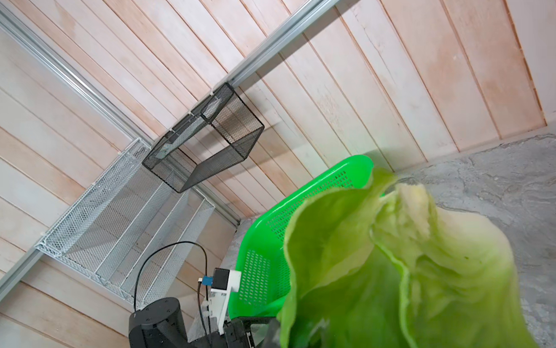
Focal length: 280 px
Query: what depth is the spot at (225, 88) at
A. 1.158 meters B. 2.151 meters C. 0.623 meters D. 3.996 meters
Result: C
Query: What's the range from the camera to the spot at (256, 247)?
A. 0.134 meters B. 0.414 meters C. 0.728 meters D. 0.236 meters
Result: C
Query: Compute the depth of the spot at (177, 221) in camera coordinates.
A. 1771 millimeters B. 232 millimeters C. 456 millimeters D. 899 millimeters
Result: D
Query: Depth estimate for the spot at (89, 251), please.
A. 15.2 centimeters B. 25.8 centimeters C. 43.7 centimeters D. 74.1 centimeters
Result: D
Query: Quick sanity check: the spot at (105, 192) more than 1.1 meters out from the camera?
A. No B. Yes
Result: A
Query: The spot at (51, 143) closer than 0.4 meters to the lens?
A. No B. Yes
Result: A
